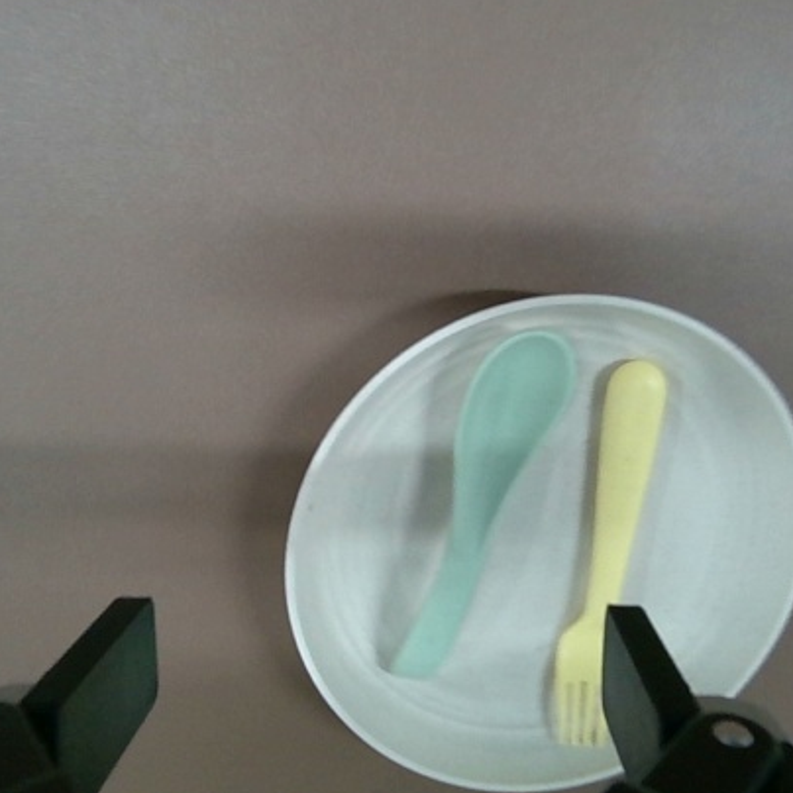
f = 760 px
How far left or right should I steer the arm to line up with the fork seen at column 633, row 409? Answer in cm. Right 9 cm.
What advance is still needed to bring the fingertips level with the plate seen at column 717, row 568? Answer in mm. 148 mm.
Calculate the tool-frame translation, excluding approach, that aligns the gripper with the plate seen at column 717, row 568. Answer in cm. Right 13 cm and down 4 cm.
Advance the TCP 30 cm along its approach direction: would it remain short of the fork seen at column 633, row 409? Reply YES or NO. NO.
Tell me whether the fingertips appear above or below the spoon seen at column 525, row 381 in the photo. Below.
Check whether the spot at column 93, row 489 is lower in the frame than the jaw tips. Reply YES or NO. NO.
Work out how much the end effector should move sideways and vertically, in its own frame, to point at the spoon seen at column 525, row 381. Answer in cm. Right 5 cm and up 4 cm.
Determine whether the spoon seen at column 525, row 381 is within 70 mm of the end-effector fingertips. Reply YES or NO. NO.
